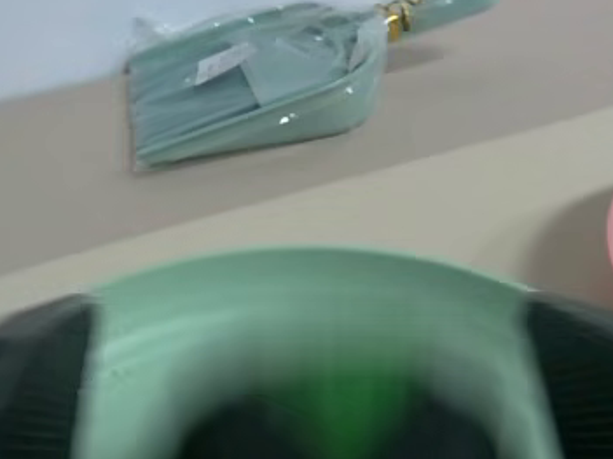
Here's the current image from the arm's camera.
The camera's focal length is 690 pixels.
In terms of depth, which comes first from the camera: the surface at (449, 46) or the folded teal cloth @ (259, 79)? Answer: the folded teal cloth @ (259, 79)
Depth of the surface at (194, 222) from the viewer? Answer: 25.7 cm
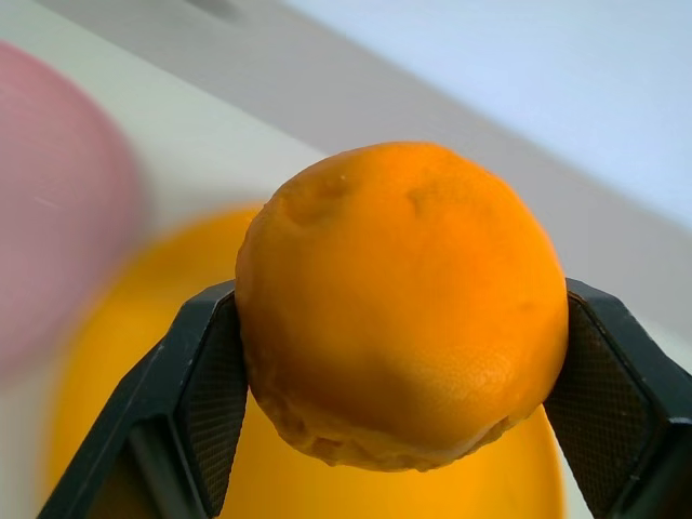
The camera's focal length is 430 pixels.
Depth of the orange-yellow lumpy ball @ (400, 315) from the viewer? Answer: 6.4 cm
